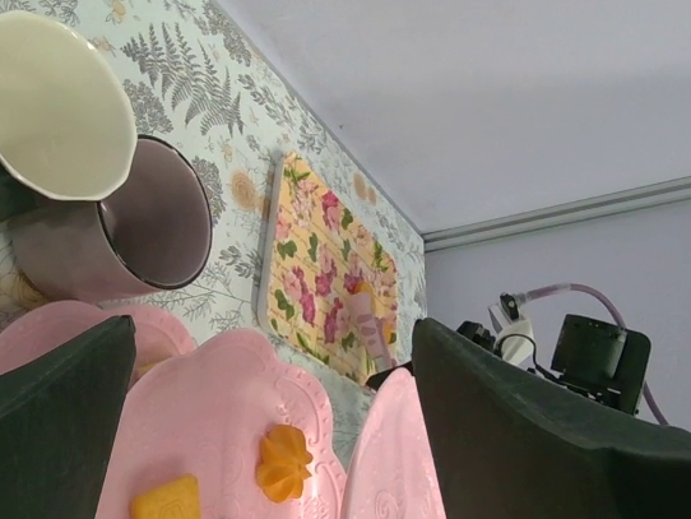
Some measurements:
1. After rotating the frame by 180°, which direction from the yellow biscuit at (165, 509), right or left, would you look to find the orange sweet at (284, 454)? Format: JSON
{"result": "left"}
2. With respect to the yellow biscuit, does a leftward slide of the gripper in the camera image move it away from it or toward it? Format: JSON
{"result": "toward it"}
